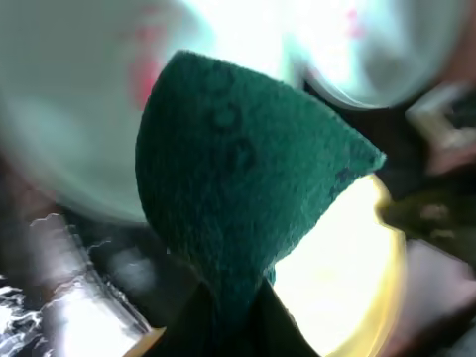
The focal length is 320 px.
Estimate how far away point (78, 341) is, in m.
0.189
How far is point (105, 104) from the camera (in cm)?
17.7
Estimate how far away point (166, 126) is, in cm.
8.3
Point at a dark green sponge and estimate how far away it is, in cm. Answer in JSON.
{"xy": [240, 170], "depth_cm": 7.8}
